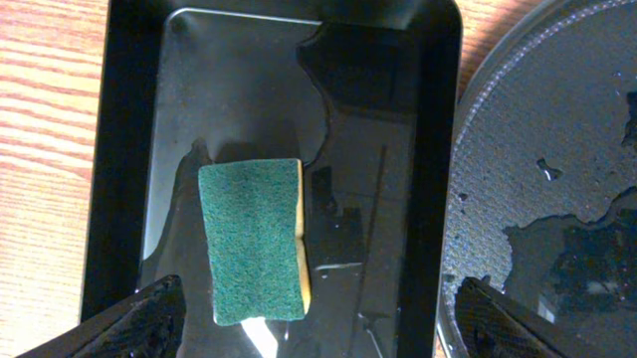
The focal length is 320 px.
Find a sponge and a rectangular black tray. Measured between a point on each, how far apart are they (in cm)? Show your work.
Sponge: pixel (251, 189), depth ~ 17.6 cm
Rectangular black tray: pixel (313, 81), depth ~ 21.4 cm
Offset across the image ~ 7.8 cm
Depth offset = 21.4 - 17.6 = 3.8 cm
Distance = sqrt(offset across the image**2 + depth offset**2) = sqrt(7.8**2 + 3.8**2) = 8.7 cm
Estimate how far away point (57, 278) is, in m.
0.205
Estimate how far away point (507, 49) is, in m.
0.209
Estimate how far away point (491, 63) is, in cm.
20.8
